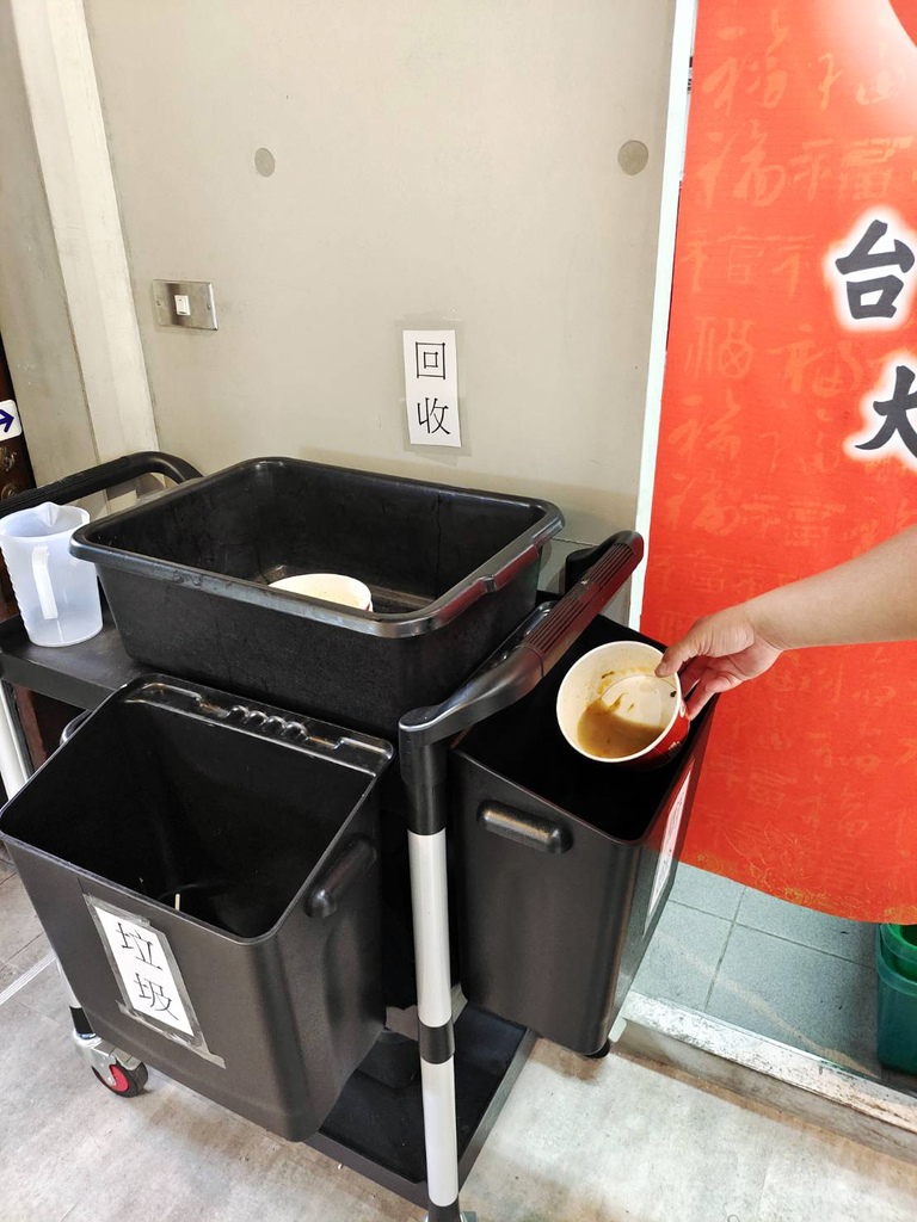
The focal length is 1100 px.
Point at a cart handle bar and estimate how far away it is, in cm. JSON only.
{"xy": [525, 653], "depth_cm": 114.0}
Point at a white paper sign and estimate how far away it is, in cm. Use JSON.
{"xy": [668, 846], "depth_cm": 132.8}
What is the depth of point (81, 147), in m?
1.639
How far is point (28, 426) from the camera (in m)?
1.845
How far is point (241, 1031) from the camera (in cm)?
112.5
